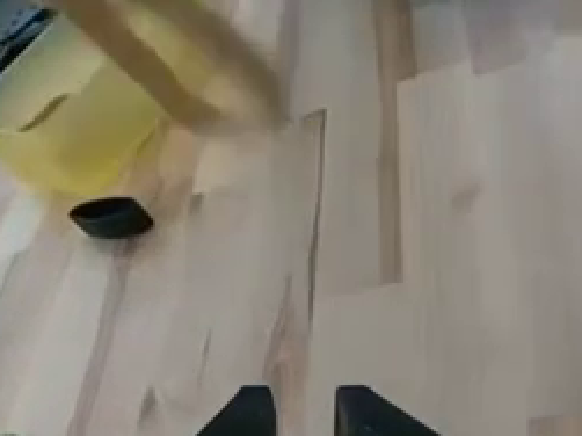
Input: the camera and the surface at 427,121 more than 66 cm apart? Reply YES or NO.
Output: NO
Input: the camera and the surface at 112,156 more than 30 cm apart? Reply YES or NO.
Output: YES
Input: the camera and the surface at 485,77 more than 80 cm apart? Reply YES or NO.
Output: NO
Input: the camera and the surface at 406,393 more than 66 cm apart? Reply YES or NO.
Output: NO
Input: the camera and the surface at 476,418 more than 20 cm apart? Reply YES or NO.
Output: YES
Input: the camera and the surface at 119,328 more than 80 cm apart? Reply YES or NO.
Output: NO
